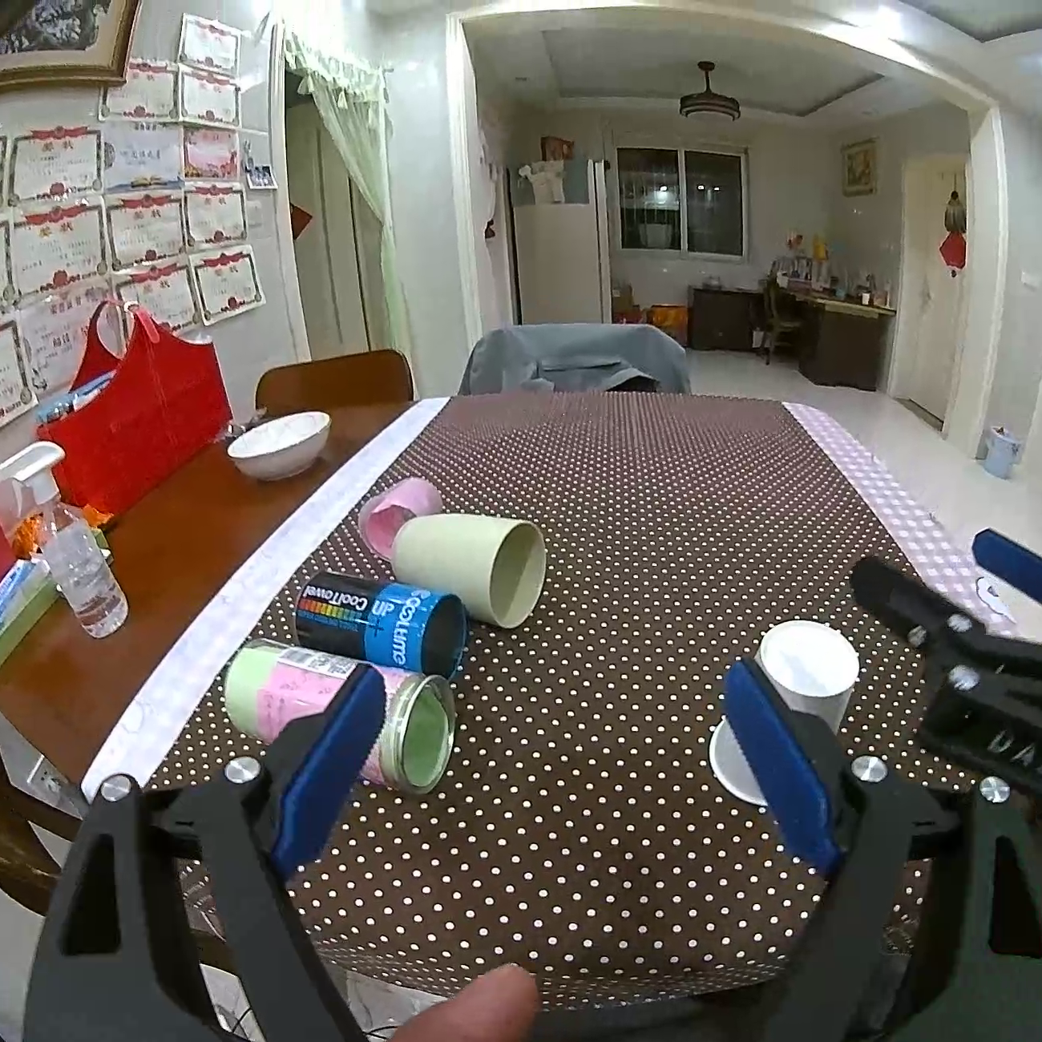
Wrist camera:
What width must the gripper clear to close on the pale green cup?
6.5 cm.
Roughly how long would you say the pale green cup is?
12.0 cm.
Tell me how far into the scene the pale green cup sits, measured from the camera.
32.3 cm.
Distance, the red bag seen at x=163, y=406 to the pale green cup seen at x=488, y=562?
81.0 cm.
